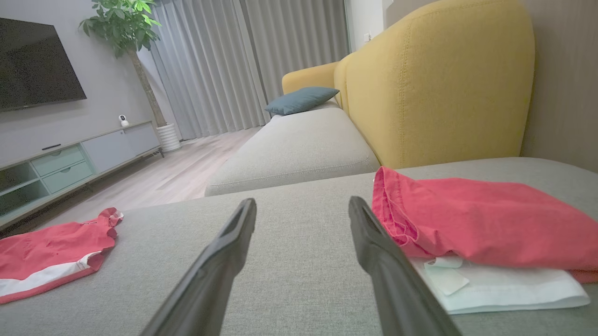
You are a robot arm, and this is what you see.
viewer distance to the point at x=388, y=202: 25 centimeters.
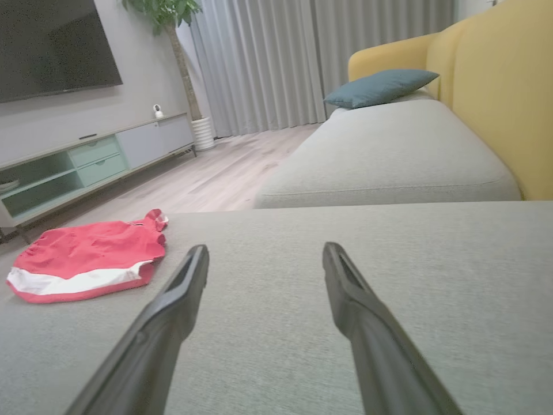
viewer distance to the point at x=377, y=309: 8 centimeters.
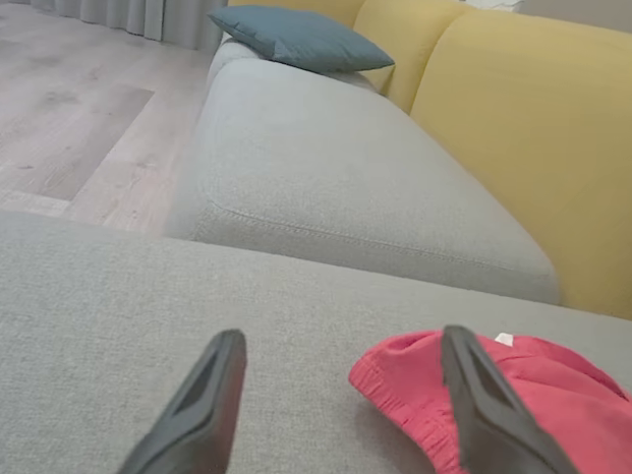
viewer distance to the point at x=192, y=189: 66 centimeters.
